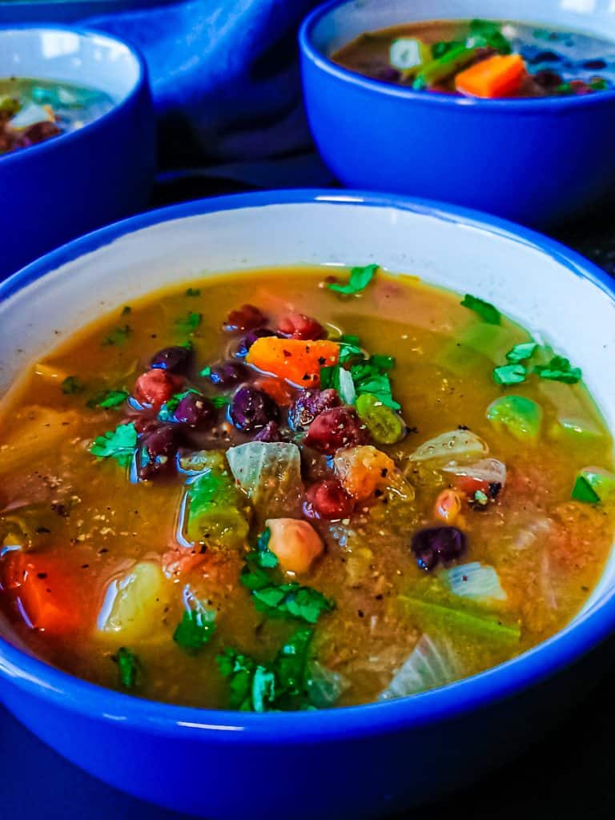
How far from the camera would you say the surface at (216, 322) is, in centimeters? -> around 33.6 cm
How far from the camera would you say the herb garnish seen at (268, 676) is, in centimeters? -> around 24.4 cm
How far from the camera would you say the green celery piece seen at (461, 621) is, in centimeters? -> around 25.2 cm
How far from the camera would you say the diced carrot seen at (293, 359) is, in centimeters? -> around 31.1 cm
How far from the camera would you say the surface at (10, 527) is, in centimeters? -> around 27.5 cm
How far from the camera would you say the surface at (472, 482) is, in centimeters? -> around 28.1 cm
